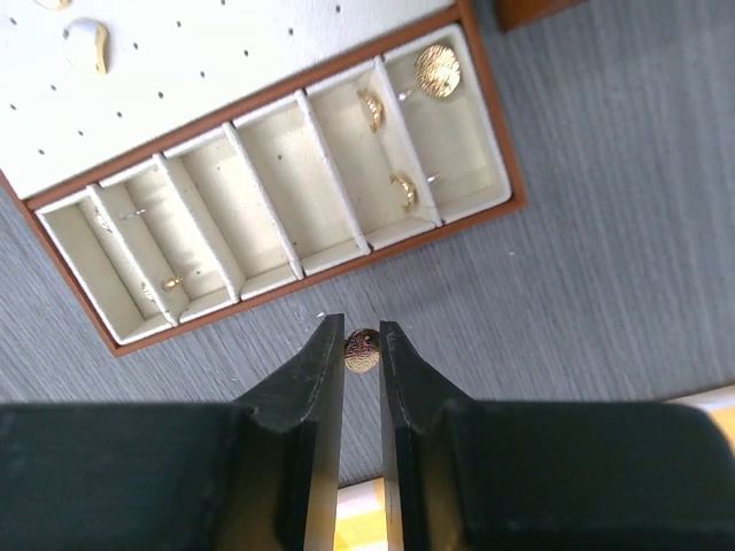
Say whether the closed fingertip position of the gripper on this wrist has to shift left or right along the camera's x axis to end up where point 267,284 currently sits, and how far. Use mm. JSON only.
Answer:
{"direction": "left", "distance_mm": 33}

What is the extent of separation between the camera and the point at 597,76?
0.149 metres

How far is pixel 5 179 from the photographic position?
143 millimetres

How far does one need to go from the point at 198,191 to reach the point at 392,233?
7.2 centimetres

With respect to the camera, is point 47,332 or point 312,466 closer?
point 312,466

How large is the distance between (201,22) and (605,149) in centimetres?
13.7

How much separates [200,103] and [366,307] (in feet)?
0.307

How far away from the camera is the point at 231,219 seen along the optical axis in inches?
6.51

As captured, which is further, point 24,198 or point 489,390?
point 489,390

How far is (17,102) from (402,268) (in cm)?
13.5

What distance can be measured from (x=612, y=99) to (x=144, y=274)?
170 mm

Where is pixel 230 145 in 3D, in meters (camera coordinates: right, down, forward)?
(-0.048, -0.045, 0.156)

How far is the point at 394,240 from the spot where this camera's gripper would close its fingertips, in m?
0.031

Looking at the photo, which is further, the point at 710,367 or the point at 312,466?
the point at 710,367

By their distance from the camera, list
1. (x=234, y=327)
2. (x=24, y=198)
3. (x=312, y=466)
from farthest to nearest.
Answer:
(x=234, y=327) > (x=24, y=198) > (x=312, y=466)

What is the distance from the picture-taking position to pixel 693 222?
16.5 centimetres

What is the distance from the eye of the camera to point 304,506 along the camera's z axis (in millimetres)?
64

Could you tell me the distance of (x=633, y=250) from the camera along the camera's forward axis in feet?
0.556

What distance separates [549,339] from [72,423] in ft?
0.586

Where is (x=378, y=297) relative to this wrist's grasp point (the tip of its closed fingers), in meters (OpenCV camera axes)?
(0.006, -0.009, 0.029)

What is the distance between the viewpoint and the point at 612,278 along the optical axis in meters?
0.173

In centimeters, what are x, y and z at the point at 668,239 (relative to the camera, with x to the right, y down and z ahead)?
(11.3, -1.3, 16.7)

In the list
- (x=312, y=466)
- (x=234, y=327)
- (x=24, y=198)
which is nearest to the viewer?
(x=312, y=466)

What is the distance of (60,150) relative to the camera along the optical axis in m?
0.139

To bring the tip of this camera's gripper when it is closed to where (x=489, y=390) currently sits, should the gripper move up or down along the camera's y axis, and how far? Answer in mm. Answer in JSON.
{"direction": "down", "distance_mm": 32}

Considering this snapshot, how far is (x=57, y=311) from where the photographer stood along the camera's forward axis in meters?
0.184

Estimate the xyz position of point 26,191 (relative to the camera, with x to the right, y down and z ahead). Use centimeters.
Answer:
(-11.0, -2.7, 14.3)
